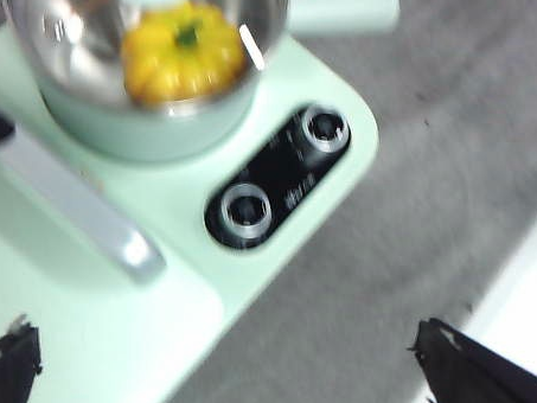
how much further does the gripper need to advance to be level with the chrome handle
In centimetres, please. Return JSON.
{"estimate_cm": 16.2}
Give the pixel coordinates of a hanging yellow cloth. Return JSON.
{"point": null}
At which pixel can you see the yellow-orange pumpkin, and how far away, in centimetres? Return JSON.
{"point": [183, 49], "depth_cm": 32.5}
